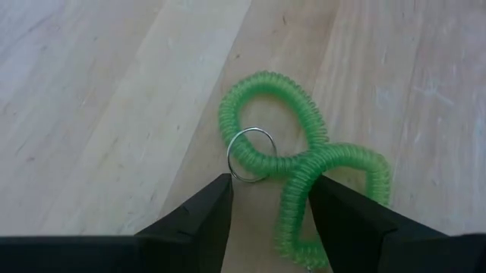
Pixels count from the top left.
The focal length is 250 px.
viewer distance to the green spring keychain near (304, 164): 97 millimetres
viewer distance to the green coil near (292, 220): 94 millimetres
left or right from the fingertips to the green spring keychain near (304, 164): right
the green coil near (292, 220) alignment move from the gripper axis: right by 8 millimetres, then down by 6 millimetres
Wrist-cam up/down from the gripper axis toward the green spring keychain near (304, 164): up
